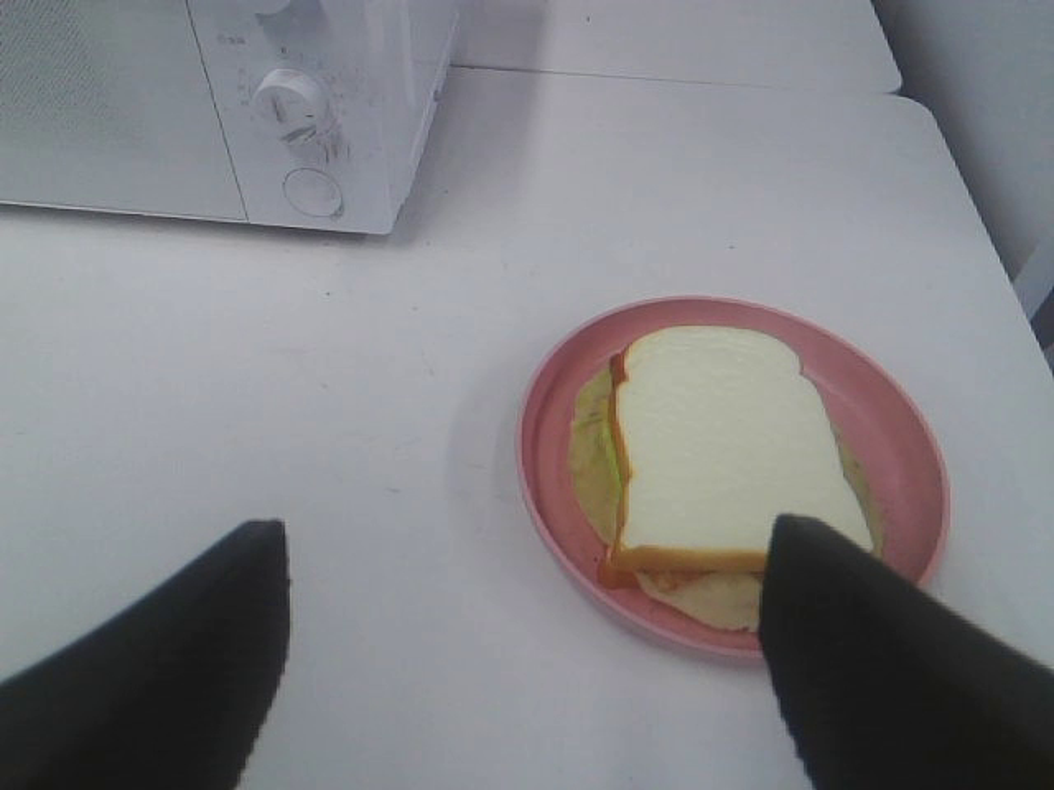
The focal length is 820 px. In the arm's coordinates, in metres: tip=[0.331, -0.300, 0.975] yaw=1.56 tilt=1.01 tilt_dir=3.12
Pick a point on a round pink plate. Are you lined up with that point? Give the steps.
Round pink plate: at (898, 410)
Where the gripper would land if it went straight down: below the image
Gap right in the image ≈ 0.206 m
Gap up in the image ≈ 0.193 m
Image right, in the arm's axes = (cos(yaw), sin(yaw)) = (cos(1.56), sin(1.56)) = (0.011, 1.000)
Image up, in the arm's axes = (-sin(yaw), cos(yaw)) = (-1.000, 0.011)
Move = gap right × image right + gap up × image up = 0.206 × (0.011, 1.000) + 0.193 × (-1.000, 0.011) = (-0.191, 0.208) m
Goal = tip + move = (0.331, -0.300) + (-0.191, 0.208) = (0.140, -0.092) m
Distance to move = √((-0.191)² + 0.208²) = 0.282 m
Lined up (within 0.02 m)? 0.282 ≥ 0.02, so no
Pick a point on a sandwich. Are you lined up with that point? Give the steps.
Sandwich: at (717, 453)
Where the gripper would land if it went straight down: below the image
Gap right in the image ≈ 0.096 m
Gap up in the image ≈ 0.145 m
Image right, in the arm's axes = (cos(yaw), sin(yaw)) = (cos(1.56), sin(1.56)) = (0.011, 1.000)
Image up, in the arm's axes = (-sin(yaw), cos(yaw)) = (-1.000, 0.011)
Move = gap right × image right + gap up × image up = 0.096 × (0.011, 1.000) + 0.145 × (-1.000, 0.011) = (-0.144, 0.098) m
Goal = tip + move = (0.331, -0.300) + (-0.144, 0.098) = (0.187, -0.202) m
Distance to move = √((-0.144)² + 0.098²) = 0.174 m
Lined up (within 0.02 m)? 0.174 ≥ 0.02, so no
